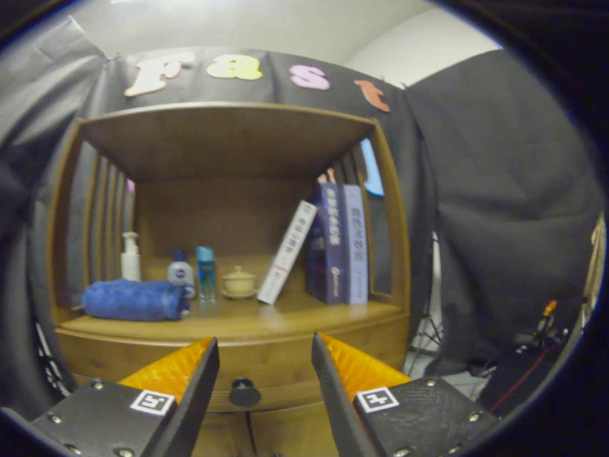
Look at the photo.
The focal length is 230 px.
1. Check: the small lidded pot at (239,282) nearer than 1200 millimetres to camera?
yes
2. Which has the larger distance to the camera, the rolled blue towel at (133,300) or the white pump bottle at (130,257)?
the white pump bottle
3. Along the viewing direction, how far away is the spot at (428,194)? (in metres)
1.02 metres
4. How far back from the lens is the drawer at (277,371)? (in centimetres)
24 centimetres
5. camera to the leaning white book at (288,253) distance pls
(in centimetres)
46 centimetres
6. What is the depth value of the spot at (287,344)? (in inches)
10 inches
